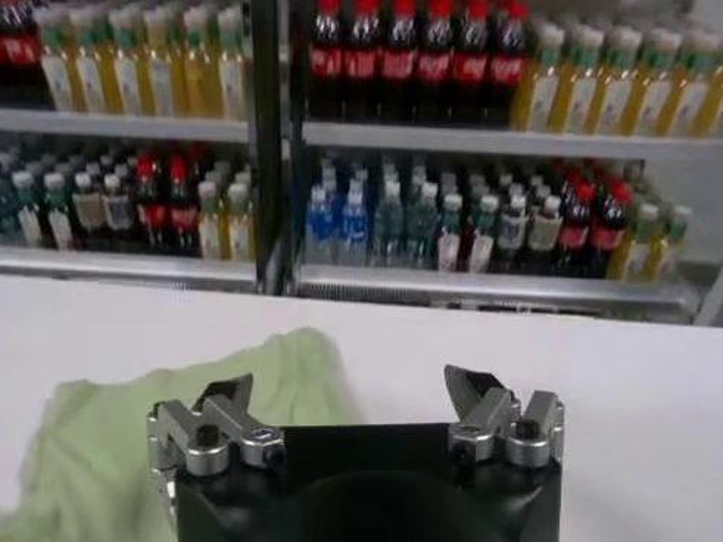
- distance from camera to the green cloth at x=99, y=441?
- The camera is 0.252m from the green cloth at x=99, y=441.
- Give the depth of the spot at x=318, y=199 relative to the camera.
- Roughly 1.085m from the viewpoint.
- please estimate depth for the spot at x=92, y=190
- The camera is 1.080m from the spot at x=92, y=190.
- Determine the additional camera distance of the spot at x=78, y=61 over the spot at x=330, y=307.
- It's 0.581m farther away.
- distance camera the spot at x=570, y=47
- The depth is 0.952m.
